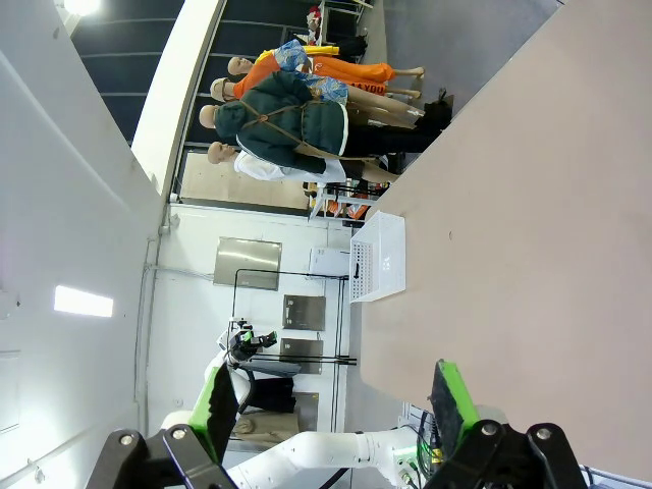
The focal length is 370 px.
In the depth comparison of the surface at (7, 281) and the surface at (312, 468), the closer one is the surface at (312, 468).
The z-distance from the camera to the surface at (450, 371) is 0.12 m.
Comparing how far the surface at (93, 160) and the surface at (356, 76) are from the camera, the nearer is the surface at (93, 160).
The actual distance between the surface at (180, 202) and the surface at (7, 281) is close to 2.95 m.
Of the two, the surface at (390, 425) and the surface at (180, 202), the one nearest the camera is the surface at (390, 425).
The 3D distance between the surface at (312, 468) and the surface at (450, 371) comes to 0.92 m.
